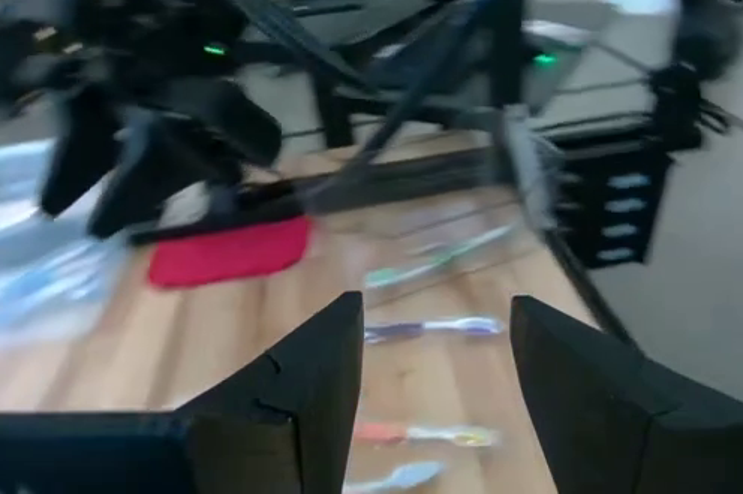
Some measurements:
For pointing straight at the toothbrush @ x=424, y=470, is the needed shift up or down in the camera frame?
Down.
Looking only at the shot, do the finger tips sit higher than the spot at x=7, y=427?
Yes.
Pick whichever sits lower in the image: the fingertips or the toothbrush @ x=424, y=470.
The toothbrush @ x=424, y=470.
